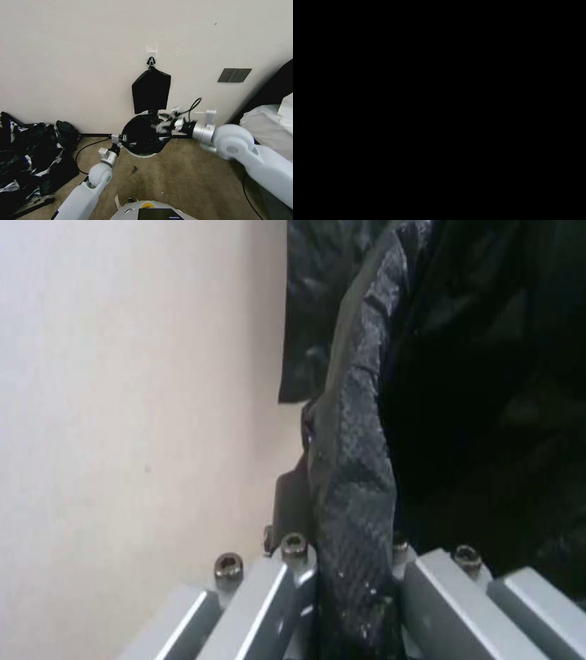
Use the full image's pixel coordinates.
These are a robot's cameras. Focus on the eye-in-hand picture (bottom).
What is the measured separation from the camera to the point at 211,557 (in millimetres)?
447

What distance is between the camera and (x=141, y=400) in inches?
14.21

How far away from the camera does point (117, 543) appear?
1.319 feet

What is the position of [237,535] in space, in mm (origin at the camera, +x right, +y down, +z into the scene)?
(-72, 92, 447)

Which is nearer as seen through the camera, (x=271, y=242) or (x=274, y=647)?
(x=274, y=647)

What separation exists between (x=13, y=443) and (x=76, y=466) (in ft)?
0.180

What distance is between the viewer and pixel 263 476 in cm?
43.4

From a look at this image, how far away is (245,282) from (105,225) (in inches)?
5.09

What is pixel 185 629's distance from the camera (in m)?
0.081

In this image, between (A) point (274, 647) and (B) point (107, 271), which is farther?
(B) point (107, 271)

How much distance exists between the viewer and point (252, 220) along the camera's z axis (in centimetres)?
33.6

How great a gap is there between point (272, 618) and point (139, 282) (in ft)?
1.026

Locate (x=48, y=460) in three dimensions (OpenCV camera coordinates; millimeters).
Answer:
(-247, 15, 350)

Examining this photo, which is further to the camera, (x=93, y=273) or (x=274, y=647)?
(x=93, y=273)

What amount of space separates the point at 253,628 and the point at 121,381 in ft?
1.073

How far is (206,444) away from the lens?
1.308ft

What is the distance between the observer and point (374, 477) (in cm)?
10.3
